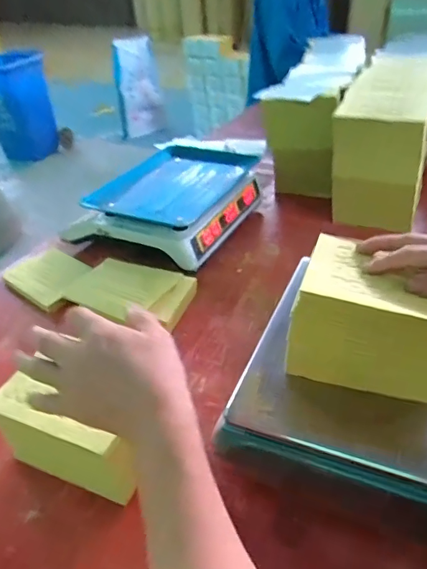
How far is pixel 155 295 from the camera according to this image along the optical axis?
711 mm

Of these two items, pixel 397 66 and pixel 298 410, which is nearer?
pixel 298 410

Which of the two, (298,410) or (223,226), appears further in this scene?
(223,226)

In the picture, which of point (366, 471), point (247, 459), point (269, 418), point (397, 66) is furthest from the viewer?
point (397, 66)

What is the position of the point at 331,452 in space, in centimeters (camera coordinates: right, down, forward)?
(11.2, 15.9, 39.7)

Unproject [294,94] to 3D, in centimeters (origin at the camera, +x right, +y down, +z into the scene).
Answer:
(18.0, -41.7, 96.4)

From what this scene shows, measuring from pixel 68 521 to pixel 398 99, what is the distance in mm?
913

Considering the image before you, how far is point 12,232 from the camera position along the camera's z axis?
2416mm

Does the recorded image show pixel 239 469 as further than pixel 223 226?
No

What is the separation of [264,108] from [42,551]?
845 mm

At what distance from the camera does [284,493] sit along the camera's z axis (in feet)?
1.49

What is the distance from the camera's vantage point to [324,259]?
44.8 cm

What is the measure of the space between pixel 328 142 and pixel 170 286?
0.47 meters

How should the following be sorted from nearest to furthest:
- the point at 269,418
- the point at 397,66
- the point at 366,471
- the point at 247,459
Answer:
the point at 366,471 < the point at 269,418 < the point at 247,459 < the point at 397,66

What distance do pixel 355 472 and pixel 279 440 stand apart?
76 millimetres

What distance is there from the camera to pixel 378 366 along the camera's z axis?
41.4 cm

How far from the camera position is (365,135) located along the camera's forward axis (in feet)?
2.54

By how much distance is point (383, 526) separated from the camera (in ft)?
1.39

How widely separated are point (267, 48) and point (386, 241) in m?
1.34

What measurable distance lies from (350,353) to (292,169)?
0.65 m

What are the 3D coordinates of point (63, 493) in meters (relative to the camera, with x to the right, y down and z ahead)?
(-0.166, 0.235, 0.492)

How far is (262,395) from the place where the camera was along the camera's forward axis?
0.45m

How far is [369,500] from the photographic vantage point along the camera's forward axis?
440 millimetres
